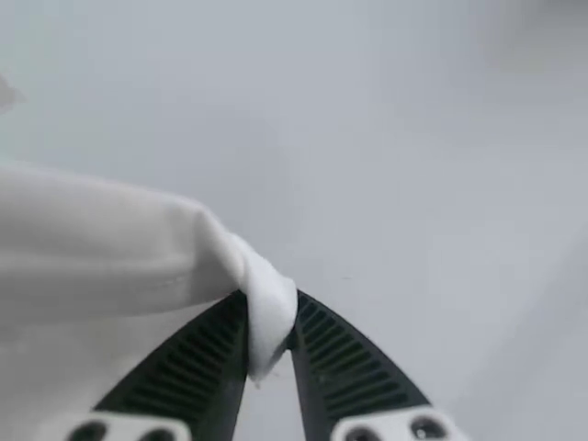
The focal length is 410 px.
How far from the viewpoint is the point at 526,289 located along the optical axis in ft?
1.052

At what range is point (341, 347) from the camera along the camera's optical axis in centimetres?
10.1

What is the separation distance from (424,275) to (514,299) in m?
0.076

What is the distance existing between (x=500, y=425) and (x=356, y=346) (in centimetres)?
26.9

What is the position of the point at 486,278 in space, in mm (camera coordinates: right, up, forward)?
(139, -44, 314)

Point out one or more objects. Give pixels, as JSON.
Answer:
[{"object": "white shirt", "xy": [110, 249]}]

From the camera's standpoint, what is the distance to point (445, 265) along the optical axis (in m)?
0.308

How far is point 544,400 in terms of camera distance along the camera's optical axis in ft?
1.026

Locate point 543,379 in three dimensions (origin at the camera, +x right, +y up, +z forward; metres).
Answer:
(0.183, -0.121, 0.315)

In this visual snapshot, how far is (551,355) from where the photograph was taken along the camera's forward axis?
31.9cm

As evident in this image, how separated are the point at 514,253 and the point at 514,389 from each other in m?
0.101

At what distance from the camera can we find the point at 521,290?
0.319 metres

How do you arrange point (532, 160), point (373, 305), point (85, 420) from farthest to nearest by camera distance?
1. point (532, 160)
2. point (373, 305)
3. point (85, 420)

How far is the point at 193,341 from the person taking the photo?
0.100 metres

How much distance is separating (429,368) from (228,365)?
240 mm

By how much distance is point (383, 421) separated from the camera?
0.251 feet

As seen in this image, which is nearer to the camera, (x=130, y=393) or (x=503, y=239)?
(x=130, y=393)

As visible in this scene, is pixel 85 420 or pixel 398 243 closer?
pixel 85 420
